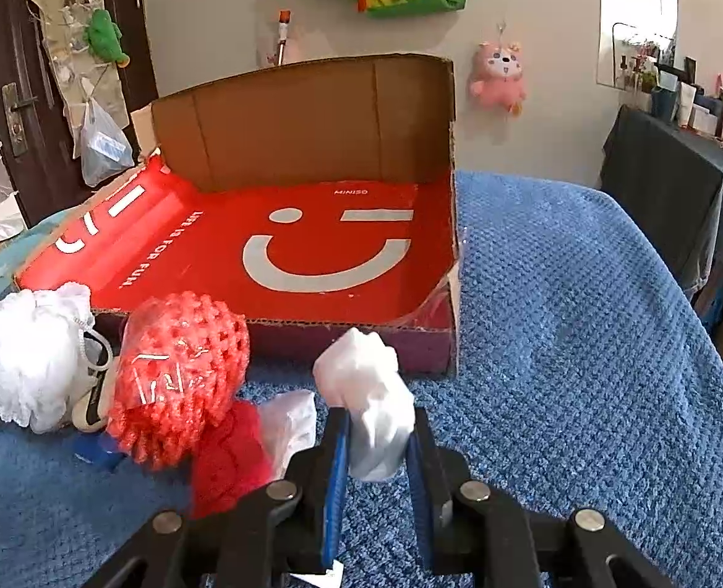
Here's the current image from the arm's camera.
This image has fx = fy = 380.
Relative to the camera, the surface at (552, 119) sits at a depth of 42.0 in.
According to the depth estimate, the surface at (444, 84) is 12.2 in from the camera.
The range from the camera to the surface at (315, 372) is 5.2 in.
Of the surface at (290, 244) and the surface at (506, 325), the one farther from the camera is the surface at (290, 244).
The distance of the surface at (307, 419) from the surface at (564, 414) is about 4.9 in.
